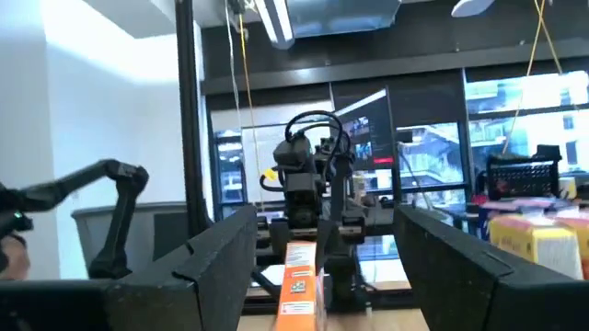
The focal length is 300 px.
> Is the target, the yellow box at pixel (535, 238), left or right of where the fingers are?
right
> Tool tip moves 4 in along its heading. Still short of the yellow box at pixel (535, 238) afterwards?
yep
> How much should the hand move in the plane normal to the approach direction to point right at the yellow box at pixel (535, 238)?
right 8.3 in; down 4.2 in
